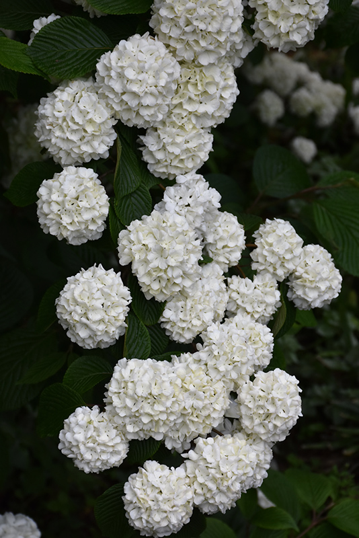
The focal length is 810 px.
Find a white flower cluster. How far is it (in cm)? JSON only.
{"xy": [93, 307], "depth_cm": 63.9}
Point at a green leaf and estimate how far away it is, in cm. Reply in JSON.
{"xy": [68, 47], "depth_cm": 65.5}
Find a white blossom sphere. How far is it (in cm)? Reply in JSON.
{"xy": [138, 80], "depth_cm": 64.5}
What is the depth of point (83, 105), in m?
0.652
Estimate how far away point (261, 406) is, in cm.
66.0
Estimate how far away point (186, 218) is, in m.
0.677
